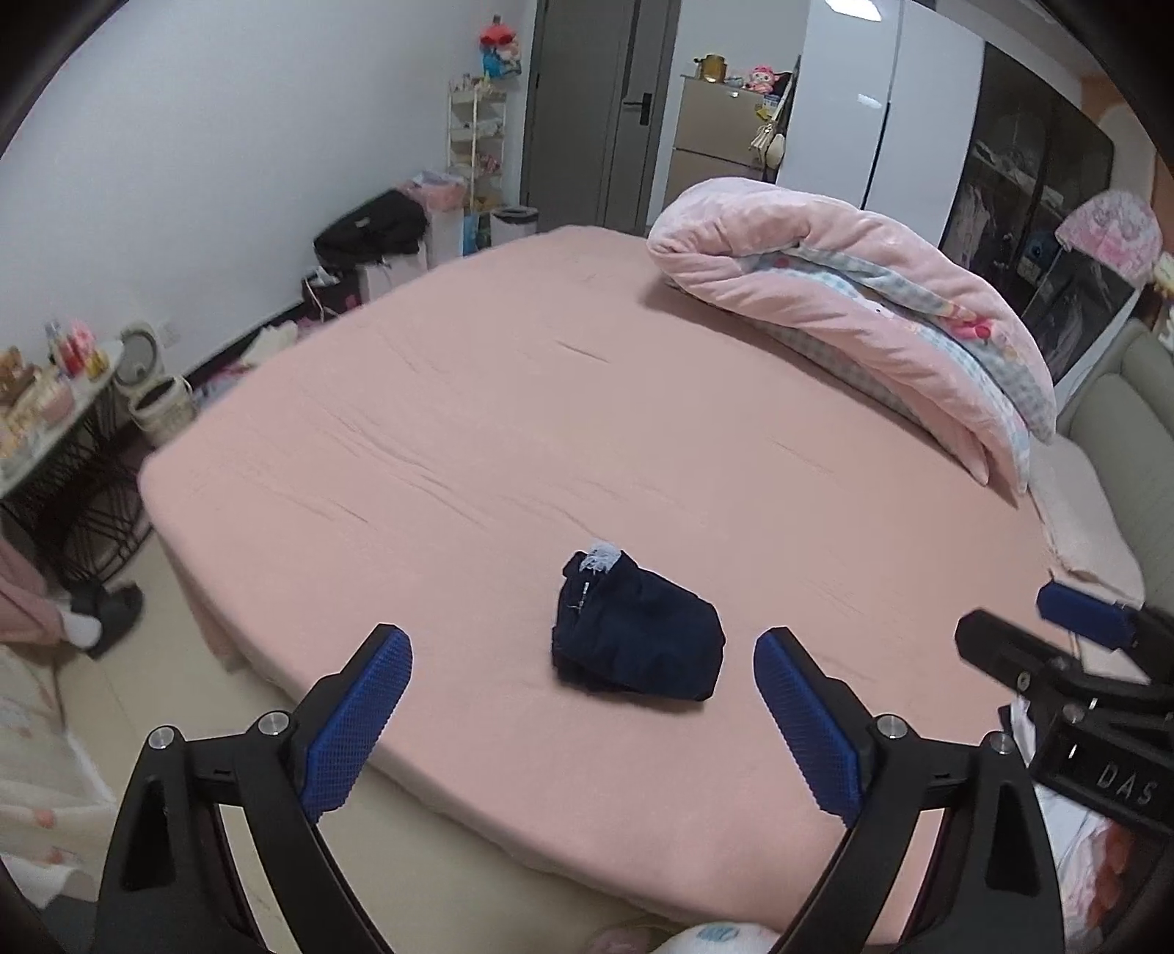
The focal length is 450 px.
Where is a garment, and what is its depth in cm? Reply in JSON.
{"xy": [637, 637], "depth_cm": 33.9}
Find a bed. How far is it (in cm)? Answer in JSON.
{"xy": [513, 411], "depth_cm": 57.7}
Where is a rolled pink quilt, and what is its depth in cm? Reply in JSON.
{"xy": [865, 293], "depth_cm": 65.7}
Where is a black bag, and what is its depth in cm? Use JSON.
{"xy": [373, 227], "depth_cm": 148.4}
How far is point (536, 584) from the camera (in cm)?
41.0
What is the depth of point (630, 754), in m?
0.315
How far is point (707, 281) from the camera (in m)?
0.764
